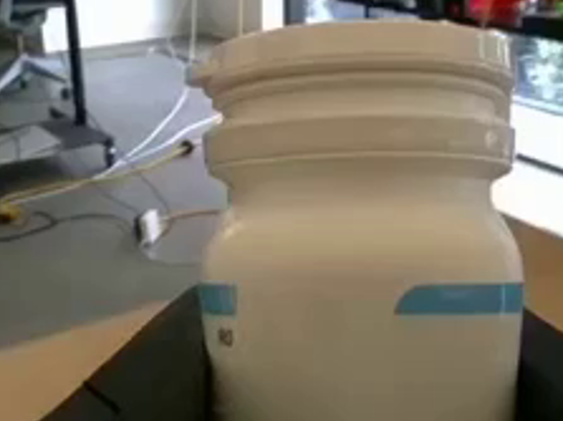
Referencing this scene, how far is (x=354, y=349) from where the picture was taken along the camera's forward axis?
8.4cm

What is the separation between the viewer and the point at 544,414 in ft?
0.26

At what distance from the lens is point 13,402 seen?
279mm

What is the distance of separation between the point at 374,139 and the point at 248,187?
15mm

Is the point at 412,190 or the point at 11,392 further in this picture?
the point at 11,392

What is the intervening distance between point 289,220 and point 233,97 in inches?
0.59

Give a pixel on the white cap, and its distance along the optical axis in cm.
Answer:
(354, 89), 8.5 cm

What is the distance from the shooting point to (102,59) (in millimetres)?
4393

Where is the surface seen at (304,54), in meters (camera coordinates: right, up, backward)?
(0.002, 0.016, -0.085)

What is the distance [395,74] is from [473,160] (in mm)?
13

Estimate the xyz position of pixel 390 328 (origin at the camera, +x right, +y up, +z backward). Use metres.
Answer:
(0.011, -0.012, -0.084)

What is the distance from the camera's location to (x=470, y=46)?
8.6 centimetres

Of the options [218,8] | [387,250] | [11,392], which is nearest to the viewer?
[387,250]

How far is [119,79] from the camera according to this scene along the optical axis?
14.092 feet

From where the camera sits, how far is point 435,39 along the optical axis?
3.34 inches

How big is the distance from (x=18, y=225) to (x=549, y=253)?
246.3cm

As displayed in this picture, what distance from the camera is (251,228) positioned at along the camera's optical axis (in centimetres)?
8.9
